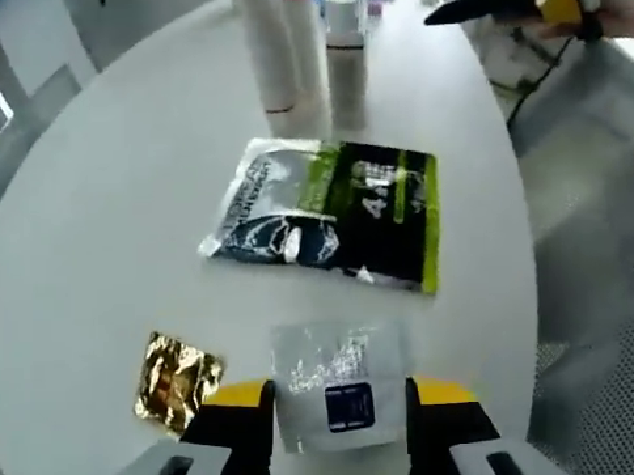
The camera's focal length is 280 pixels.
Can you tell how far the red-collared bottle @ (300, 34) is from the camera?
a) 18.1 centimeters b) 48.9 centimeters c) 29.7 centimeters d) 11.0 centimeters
a
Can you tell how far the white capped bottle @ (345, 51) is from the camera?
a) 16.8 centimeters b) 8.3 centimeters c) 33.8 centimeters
a
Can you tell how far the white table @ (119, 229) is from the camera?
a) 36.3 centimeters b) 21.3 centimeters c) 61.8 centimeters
b
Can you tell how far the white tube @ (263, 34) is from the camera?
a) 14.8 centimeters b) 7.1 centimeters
a
